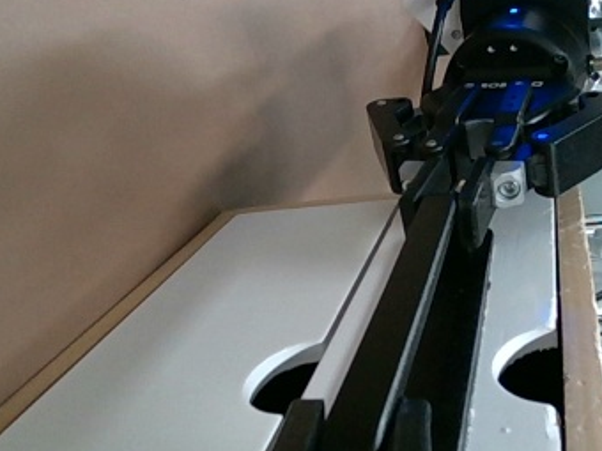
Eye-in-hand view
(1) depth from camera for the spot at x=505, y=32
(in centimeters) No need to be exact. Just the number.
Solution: 31
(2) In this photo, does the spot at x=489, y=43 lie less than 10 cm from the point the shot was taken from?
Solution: no
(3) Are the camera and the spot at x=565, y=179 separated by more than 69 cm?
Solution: no
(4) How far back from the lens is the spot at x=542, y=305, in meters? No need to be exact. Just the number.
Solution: 0.24
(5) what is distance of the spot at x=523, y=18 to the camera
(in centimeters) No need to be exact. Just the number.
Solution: 32
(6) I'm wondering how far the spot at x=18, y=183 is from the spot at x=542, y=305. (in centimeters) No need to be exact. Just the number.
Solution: 20
